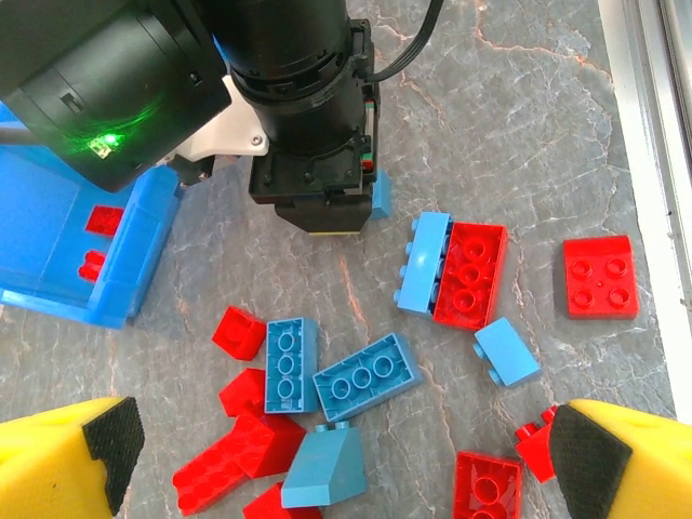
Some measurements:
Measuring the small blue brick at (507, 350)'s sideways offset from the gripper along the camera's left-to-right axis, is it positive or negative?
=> positive
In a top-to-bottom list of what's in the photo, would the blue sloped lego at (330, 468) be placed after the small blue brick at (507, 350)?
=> yes
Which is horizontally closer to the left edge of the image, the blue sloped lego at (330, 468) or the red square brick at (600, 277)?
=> the blue sloped lego
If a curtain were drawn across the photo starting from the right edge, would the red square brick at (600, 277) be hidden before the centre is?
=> yes
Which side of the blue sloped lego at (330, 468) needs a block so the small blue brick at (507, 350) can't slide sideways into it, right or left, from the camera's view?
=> right
